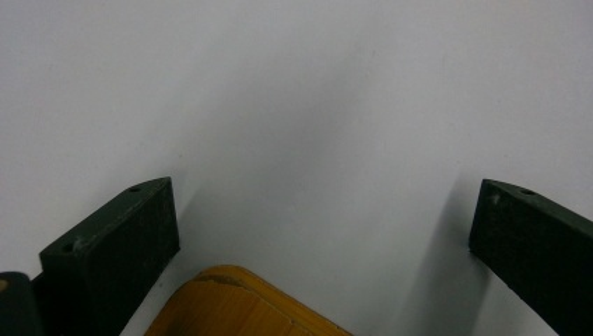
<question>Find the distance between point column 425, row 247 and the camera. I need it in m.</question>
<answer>0.095 m</answer>
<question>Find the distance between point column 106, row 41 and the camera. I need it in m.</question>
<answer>0.116 m</answer>
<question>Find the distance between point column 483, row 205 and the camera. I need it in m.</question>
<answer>0.081 m</answer>
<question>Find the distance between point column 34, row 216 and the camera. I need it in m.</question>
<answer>0.098 m</answer>
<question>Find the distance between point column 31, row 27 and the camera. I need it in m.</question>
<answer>0.118 m</answer>
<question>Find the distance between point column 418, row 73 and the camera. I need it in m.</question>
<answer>0.112 m</answer>
